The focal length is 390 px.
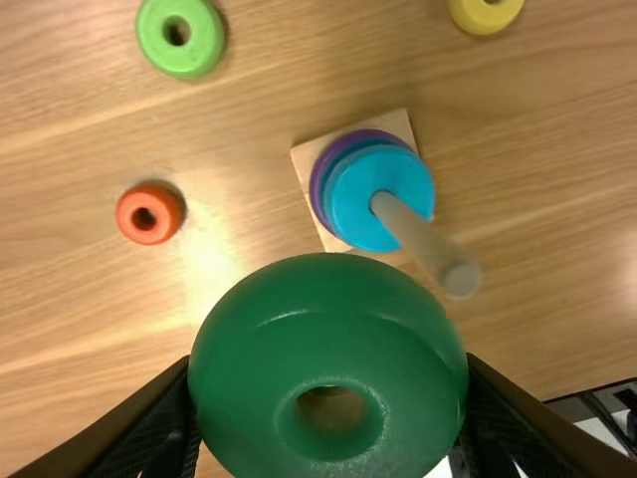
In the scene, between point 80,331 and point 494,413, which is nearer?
point 494,413

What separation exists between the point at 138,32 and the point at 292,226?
0.530 ft

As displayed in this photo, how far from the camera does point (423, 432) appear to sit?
72 mm

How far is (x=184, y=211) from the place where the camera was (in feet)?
0.959

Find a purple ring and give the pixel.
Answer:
(316,183)

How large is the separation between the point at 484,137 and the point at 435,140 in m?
0.037

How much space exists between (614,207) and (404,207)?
0.237m

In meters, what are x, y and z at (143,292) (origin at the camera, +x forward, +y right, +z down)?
(0.309, -0.142, 0.044)

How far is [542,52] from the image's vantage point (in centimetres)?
27.3

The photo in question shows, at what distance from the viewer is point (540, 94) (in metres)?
0.282

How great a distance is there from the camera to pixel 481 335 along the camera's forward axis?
0.340 meters

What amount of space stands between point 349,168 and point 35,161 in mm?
228

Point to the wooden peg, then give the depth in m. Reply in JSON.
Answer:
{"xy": [423, 240], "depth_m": 0.143}

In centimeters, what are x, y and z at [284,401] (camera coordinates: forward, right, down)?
(7.1, -0.7, 3.0)

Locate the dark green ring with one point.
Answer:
[328, 329]

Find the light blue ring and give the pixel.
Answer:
(363, 198)

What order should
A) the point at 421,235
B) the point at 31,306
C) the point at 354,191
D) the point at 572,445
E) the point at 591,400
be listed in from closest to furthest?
1. the point at 572,445
2. the point at 421,235
3. the point at 354,191
4. the point at 31,306
5. the point at 591,400

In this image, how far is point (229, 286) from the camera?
0.312m

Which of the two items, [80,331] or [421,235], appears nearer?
[421,235]

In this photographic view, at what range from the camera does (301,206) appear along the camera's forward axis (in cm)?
29.7

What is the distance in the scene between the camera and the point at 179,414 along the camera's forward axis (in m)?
0.077
